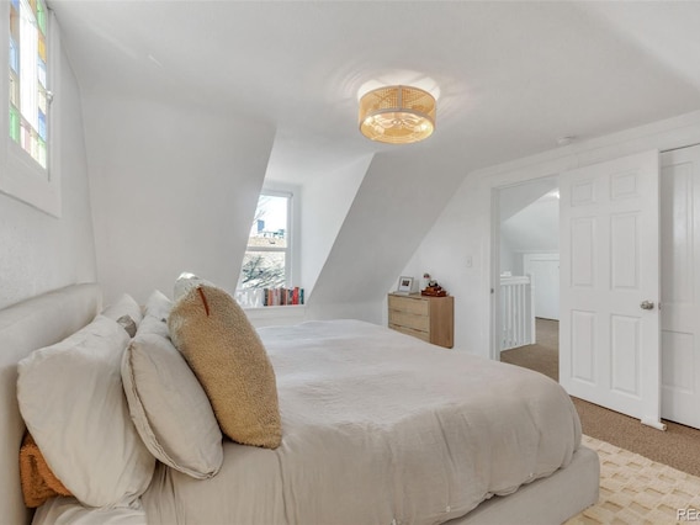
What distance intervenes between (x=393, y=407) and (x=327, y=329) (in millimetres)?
1343

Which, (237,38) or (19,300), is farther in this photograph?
(237,38)

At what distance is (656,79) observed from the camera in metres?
2.04

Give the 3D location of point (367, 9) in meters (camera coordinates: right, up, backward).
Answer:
(0.08, 1.08, -1.54)

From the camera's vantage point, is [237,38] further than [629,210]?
No

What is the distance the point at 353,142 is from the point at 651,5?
216 centimetres

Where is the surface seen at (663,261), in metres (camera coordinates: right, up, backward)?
(2.36, 0.00, -2.65)

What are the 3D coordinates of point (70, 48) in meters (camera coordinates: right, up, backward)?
(-1.41, 1.08, -1.89)

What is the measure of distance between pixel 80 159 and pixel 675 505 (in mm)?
3741

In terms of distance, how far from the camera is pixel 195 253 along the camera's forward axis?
3.39 m

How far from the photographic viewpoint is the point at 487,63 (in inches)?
75.3

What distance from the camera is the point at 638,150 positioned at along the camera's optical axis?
2.76 metres

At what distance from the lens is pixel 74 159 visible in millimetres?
2149

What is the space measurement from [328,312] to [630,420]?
3282 millimetres

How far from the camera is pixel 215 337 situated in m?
1.03

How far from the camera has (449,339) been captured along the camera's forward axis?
14.1ft

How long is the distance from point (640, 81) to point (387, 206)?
2.39 metres

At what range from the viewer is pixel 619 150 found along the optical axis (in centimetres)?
287

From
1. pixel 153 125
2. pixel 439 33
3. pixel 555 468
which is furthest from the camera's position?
pixel 153 125

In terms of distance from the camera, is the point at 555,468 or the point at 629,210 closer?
the point at 555,468

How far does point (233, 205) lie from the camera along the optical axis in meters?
3.29

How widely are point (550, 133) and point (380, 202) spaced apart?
172cm

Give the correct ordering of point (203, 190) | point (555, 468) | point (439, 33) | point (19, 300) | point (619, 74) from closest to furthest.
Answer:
1. point (19, 300)
2. point (555, 468)
3. point (439, 33)
4. point (619, 74)
5. point (203, 190)
